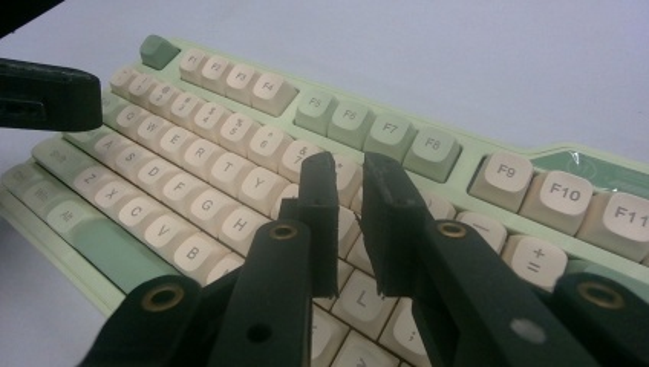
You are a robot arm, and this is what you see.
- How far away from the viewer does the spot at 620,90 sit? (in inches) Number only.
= 7.0
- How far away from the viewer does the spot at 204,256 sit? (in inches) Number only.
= 5.1
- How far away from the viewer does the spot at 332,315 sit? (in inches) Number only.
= 4.5
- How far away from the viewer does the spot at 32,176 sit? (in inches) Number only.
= 6.7
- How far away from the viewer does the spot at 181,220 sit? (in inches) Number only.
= 5.6
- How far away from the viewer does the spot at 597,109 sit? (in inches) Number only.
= 6.9
